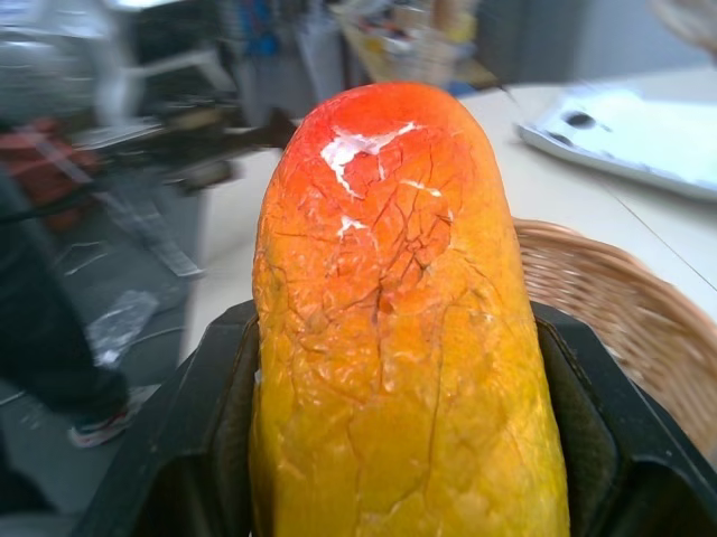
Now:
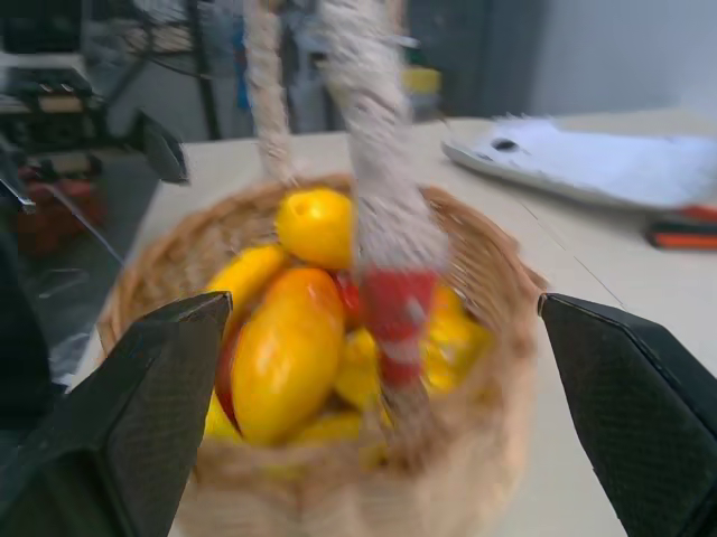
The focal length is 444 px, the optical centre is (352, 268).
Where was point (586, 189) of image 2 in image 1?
[701, 185]
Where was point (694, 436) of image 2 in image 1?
on the gripper
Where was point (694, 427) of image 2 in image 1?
on the gripper
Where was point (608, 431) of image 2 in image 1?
on the gripper
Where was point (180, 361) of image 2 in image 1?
on the gripper
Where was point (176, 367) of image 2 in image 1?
on the gripper
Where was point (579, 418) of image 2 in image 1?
on the gripper
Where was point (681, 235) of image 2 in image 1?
out of view
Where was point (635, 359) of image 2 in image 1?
on the gripper
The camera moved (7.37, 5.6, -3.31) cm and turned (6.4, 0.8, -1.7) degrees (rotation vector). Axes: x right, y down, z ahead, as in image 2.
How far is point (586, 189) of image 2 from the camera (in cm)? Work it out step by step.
Match in image 1: (701, 185)
Lens distortion: small
With the camera's turn undone = (701, 185) rotated by (-6.4, -0.8, 1.7) degrees = (688, 246)
Parallax in x = 688 − 586 = 102 px
Pixels from centre = 688 − 352 = 336 px
Depth = (focal length × move right − pixels from centre × move ahead) / parallax = (444 × 7.37 − 336 × (-3.31)) / 102 = (3272.28 − (-1112.16)) / 102 = 4384.44 / 102 = 43.0 cm
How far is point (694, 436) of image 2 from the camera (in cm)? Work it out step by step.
Match in image 1: it moves with the camera, so can't triangulate
Depth ≈ 5.7 cm
